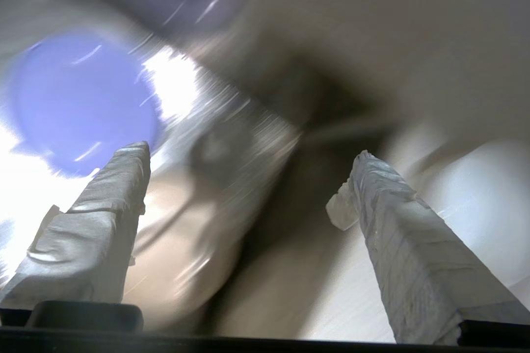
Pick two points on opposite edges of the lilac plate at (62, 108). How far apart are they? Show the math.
True size ≈ 17.9 cm
Endpoints: (18, 130), (143, 70)
Size in pixels = sqrt((143 - 18)^2 + (130 - 70)^2) = 139 px
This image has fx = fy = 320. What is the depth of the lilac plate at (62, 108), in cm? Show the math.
Distance from the camera = focal length * true size / size in pixels = 320 * 17.9 / 139 = 41.2 cm
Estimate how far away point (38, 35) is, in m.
0.41
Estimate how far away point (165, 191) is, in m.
0.45
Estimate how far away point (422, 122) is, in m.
0.32
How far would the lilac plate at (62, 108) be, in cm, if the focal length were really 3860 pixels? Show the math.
Distance from the camera = focal length * true size / size in pixels = 3860 * 17.9 / 139 = 497.1 cm
